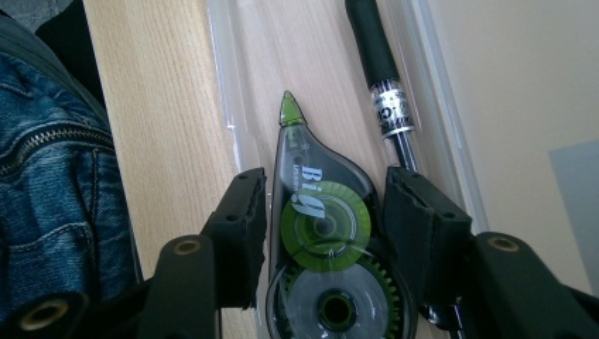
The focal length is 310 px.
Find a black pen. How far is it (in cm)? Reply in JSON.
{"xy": [387, 95], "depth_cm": 11.4}
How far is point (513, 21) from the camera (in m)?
0.12
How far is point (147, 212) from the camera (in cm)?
13.3
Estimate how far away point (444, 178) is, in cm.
11.4
